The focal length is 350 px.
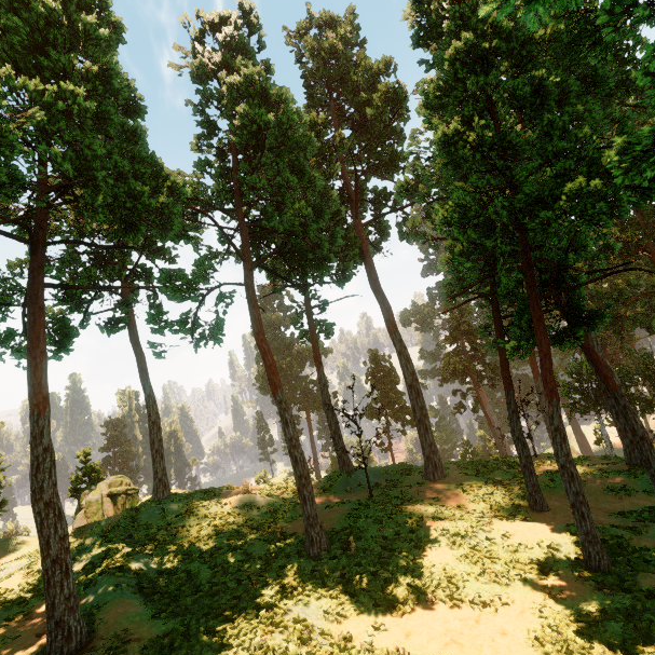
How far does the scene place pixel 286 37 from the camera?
101 ft

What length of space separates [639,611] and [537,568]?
3122 mm

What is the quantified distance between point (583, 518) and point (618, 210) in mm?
10932

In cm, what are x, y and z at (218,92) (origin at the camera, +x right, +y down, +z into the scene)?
(-603, -1297, 1912)

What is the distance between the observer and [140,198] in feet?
45.8

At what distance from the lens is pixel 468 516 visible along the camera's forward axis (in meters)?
17.4

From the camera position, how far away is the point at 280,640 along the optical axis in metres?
10.4

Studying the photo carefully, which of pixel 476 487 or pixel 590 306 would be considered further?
pixel 590 306

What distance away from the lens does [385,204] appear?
1163 inches

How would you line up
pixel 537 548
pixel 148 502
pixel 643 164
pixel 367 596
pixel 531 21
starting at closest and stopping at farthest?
pixel 531 21 → pixel 643 164 → pixel 367 596 → pixel 537 548 → pixel 148 502

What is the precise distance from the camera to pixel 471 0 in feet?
42.3

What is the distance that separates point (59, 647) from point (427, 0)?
1076 inches

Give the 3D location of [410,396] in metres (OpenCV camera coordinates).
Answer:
(5.92, 4.93, 24.69)

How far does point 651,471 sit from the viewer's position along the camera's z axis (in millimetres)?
15136

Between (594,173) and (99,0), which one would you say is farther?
(99,0)

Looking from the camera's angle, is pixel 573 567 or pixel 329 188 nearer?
pixel 573 567

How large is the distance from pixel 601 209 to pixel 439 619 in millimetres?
13839

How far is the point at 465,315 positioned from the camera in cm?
4957

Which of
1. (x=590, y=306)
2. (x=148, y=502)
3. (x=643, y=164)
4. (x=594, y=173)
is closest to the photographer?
(x=643, y=164)

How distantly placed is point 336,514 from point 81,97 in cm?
2094

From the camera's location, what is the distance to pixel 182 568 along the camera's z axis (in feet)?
48.9

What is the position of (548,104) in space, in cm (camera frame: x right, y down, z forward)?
(767, -775, 1214)

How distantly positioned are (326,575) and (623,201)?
55.1 feet
